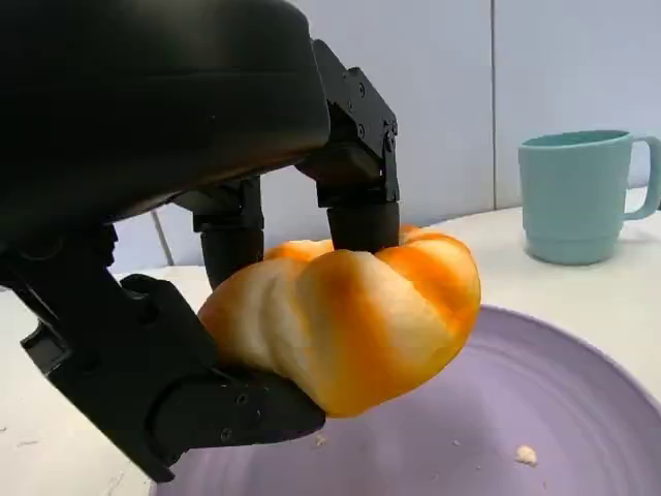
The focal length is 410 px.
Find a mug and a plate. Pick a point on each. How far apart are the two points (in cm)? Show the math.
Mug: pixel (578, 196), depth ≈ 27.9 cm
Plate: pixel (538, 412), depth ≈ 17.5 cm
Difference across the image ≈ 13.4 cm
Depth difference = 27.9 - 17.5 = 10.4 cm
Straight-line distance = √(difference across the image² + depth difference²) = √(13.4² + 10.4²) = 17.0 cm
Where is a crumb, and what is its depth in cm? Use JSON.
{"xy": [527, 455], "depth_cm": 16.0}
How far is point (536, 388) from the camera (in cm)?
18.6
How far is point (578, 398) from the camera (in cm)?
17.0
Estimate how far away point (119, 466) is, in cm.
20.2
